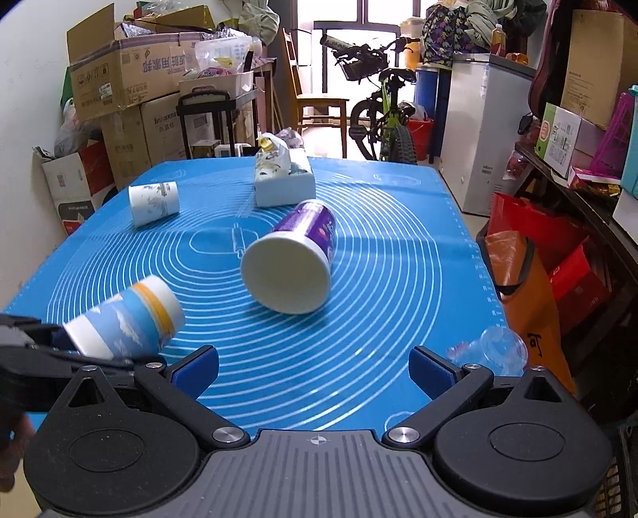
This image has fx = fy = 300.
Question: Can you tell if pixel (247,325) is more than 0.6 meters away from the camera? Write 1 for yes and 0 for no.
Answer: 0

